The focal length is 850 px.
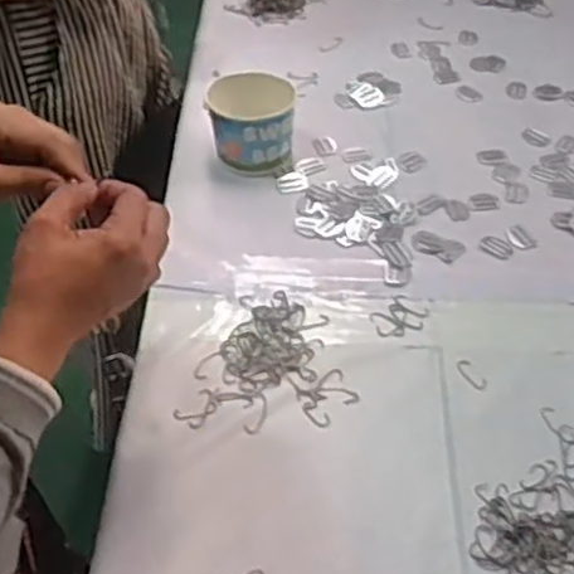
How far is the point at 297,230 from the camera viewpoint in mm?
873

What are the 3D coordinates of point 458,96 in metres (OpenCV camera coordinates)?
(0.213, -0.237, 1.041)

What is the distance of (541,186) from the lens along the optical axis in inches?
35.98

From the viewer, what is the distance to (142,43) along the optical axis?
113.7 centimetres

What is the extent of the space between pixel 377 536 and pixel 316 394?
0.140 m

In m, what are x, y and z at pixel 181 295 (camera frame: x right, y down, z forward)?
(-0.096, 0.008, 0.803)

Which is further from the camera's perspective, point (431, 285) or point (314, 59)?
point (314, 59)

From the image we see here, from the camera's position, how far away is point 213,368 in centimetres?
73.7

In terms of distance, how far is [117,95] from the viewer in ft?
3.545

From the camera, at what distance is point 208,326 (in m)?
0.772

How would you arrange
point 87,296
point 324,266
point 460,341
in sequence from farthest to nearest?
point 324,266 → point 460,341 → point 87,296

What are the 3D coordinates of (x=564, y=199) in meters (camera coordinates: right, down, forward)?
(0.299, -0.095, 0.894)

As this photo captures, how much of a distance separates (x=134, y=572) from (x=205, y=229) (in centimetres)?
37.0

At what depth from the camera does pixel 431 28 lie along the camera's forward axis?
115.2 centimetres

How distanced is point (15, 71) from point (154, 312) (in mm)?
384

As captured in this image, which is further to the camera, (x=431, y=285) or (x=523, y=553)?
(x=431, y=285)

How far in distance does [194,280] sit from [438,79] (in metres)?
0.454

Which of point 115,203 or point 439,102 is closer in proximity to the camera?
point 115,203

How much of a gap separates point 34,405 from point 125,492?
0.598 ft

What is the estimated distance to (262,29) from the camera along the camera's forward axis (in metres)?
1.140

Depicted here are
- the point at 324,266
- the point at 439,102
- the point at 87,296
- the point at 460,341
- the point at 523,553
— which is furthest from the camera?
the point at 439,102

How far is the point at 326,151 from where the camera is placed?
953 mm

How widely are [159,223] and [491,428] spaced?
32.2 cm
